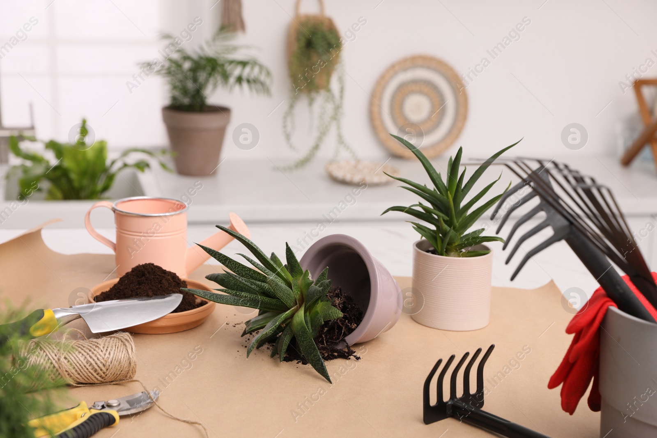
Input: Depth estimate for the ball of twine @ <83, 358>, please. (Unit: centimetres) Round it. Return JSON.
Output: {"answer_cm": 102}
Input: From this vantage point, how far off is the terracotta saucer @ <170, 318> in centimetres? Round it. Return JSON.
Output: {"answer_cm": 115}
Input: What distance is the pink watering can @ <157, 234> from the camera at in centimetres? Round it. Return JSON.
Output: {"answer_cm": 125}
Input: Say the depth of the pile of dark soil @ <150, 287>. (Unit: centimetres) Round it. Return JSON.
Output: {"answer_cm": 117}
